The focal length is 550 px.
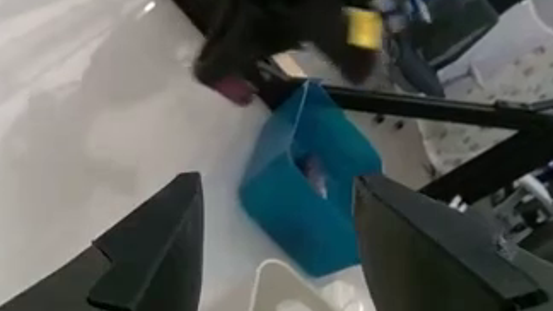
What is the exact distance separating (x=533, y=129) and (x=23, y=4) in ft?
1.673

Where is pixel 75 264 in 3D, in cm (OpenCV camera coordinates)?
(-2.5, 1.3, 6.7)

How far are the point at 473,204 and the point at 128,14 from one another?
0.432 m

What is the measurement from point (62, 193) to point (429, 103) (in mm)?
415

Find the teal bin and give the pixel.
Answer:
[308, 178]

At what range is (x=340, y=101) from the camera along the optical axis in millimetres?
631

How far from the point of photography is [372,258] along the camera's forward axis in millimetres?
97

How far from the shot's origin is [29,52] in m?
0.373

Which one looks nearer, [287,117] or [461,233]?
[461,233]

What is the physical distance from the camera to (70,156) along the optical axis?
355 millimetres

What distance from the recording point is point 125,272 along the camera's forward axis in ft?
0.215

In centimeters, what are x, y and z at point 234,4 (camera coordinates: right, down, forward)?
(-3.0, -10.5, 37.8)

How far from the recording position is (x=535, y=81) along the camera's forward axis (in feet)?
12.839

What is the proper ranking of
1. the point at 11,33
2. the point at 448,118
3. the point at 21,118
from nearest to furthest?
the point at 21,118 < the point at 11,33 < the point at 448,118

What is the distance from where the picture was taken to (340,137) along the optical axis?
2.053 ft

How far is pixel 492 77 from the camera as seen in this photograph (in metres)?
4.037

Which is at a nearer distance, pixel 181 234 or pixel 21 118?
pixel 181 234

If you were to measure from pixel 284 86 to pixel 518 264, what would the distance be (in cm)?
57.1
